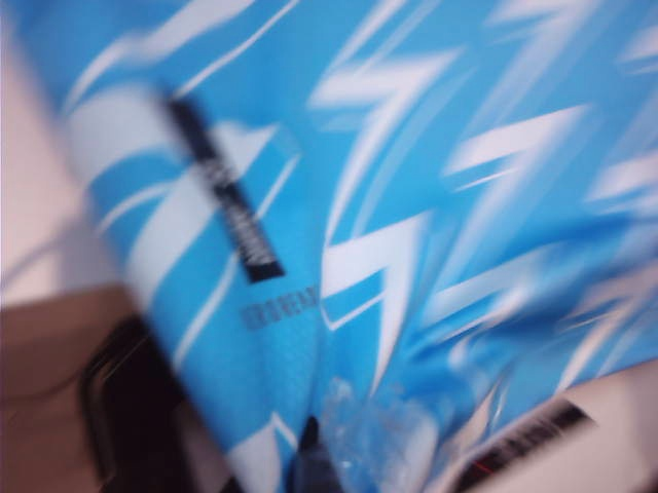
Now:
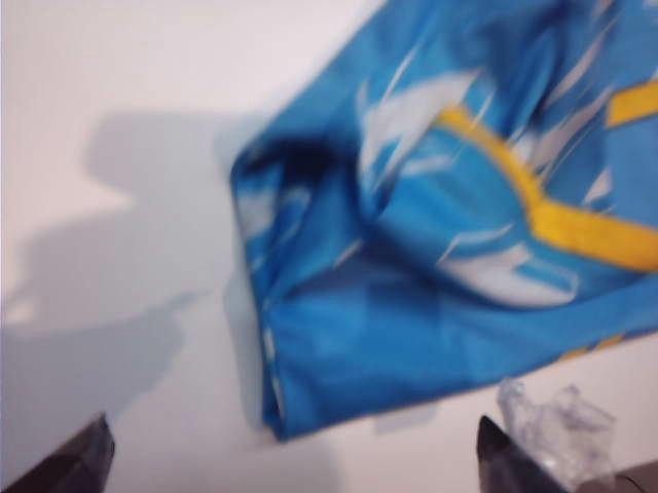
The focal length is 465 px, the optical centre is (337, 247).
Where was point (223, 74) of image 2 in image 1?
out of view
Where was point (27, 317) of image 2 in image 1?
out of view
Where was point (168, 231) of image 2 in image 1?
out of view
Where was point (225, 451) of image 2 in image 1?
out of view
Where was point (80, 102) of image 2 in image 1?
out of view
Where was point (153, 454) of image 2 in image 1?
out of view
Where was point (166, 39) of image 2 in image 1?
out of view
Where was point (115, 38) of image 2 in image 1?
out of view
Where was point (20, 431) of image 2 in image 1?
out of view
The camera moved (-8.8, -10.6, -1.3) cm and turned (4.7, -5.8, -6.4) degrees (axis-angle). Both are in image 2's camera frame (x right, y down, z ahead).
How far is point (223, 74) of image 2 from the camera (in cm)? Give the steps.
In image 1: out of view, so can't triangulate
Estimated depth ≈ 19.0 cm
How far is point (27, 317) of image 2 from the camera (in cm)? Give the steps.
In image 1: out of view, so can't triangulate
Estimated depth ≈ 16.4 cm
